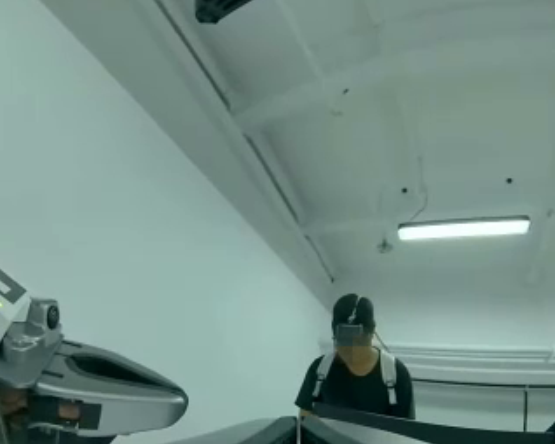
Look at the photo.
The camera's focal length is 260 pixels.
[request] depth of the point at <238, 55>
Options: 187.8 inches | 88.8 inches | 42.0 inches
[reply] 88.8 inches
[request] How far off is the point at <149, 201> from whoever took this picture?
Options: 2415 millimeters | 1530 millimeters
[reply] 1530 millimeters
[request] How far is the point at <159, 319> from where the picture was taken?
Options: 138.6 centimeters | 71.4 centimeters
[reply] 138.6 centimeters
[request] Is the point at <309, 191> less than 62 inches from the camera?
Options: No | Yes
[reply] No
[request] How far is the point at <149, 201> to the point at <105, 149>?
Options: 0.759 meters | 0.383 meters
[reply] 0.383 meters
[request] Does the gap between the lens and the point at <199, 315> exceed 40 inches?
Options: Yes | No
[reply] Yes
